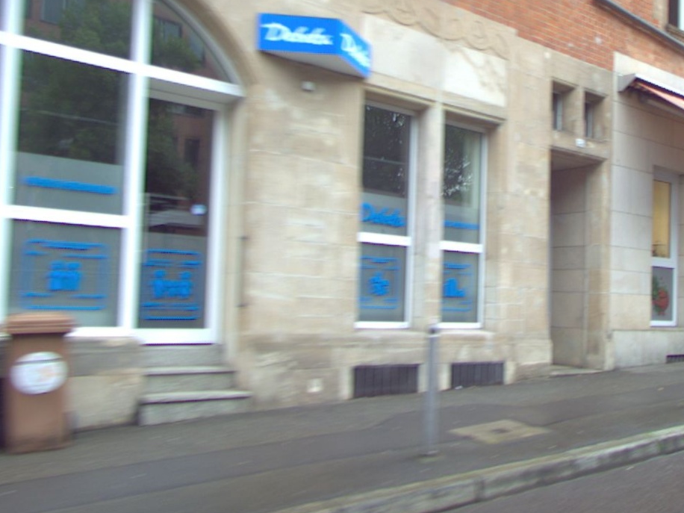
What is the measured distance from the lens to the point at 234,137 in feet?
23.6

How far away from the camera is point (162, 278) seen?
271 inches

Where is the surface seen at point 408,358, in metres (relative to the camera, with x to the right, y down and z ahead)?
(0.69, 1.01, 7.63)

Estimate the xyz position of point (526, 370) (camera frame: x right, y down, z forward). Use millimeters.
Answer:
(2200, 1309, 8649)

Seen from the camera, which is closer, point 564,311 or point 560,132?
point 560,132

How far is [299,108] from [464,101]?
216 cm

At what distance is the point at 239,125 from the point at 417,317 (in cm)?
272

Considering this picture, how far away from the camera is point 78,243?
6.22 metres

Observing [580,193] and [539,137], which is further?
[580,193]

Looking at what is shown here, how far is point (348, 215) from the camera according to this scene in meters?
7.34

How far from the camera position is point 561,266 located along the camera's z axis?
10.4m

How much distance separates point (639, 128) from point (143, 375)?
752 centimetres

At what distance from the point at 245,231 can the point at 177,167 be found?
4542 millimetres

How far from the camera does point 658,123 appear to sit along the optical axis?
34.0 ft

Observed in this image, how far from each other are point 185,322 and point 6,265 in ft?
5.41

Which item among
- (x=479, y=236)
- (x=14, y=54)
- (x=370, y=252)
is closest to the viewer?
(x=14, y=54)

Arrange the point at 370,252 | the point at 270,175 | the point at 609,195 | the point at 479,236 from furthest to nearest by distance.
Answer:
1. the point at 609,195
2. the point at 479,236
3. the point at 370,252
4. the point at 270,175

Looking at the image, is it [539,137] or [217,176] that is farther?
[539,137]

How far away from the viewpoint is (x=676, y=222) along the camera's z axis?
11026 mm

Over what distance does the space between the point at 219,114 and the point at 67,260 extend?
1.96 meters

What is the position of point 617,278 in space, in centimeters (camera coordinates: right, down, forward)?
(374, 28, 978)

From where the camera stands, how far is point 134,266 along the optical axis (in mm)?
6409

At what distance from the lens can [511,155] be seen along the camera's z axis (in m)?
8.66
